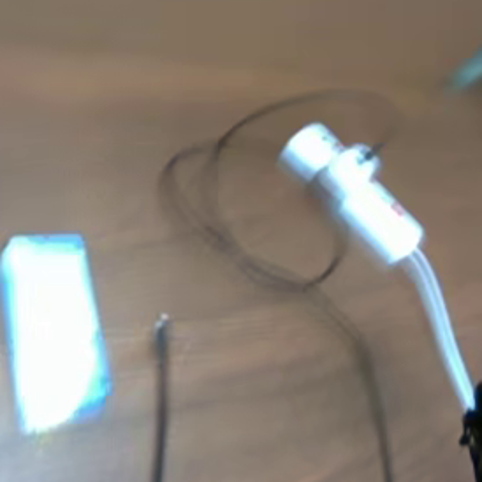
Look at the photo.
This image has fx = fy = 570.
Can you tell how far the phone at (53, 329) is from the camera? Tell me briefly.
In camera coordinates, the phone at (53, 329) has a depth of 20.0 inches.

